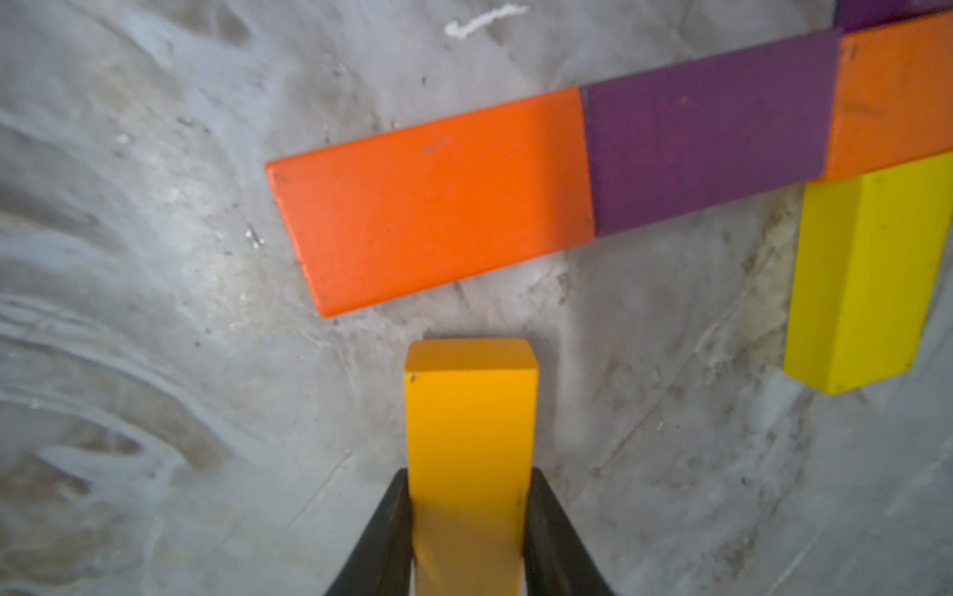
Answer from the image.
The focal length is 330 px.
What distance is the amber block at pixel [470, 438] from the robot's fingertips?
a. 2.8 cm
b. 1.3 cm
a

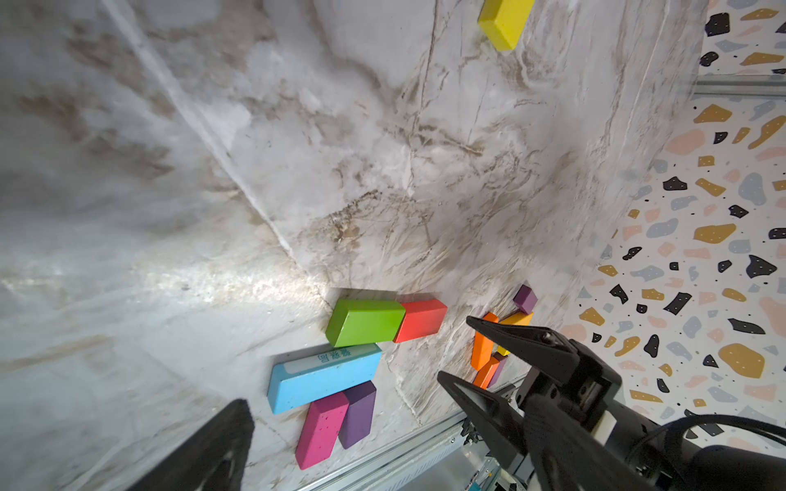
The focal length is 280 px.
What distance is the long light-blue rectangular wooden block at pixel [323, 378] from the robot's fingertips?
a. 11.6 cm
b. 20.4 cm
a

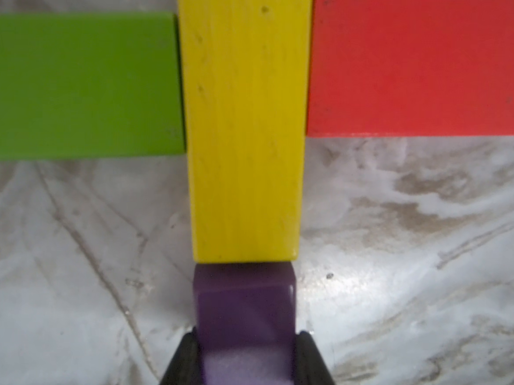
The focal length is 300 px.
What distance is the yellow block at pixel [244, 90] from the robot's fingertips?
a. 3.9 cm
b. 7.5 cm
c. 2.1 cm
b

